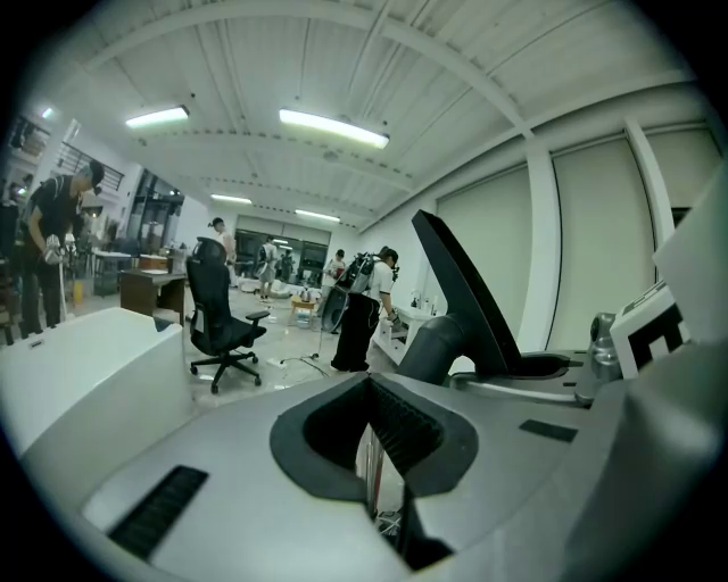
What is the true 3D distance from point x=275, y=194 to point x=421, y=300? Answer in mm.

Best guess: 4225 mm.

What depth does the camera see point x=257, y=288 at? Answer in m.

Maybe 4.868 m.

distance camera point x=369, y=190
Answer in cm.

It's roughly 346.1 cm from the lens.

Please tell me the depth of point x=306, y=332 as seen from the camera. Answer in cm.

That's 270.9 cm.

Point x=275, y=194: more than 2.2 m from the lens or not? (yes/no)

yes

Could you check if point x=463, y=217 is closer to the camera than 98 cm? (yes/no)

no

